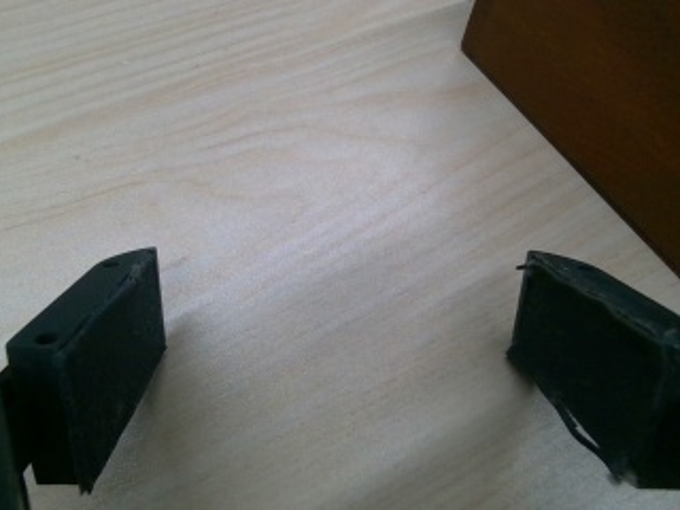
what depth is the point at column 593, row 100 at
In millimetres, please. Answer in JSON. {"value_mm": 117}
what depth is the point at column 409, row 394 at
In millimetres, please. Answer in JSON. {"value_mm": 98}
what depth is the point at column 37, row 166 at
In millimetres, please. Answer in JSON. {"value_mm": 120}
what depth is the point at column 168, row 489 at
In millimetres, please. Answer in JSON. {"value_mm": 86}
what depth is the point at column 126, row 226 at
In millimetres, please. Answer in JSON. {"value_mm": 113}
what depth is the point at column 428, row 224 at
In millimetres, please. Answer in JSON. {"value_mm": 119}
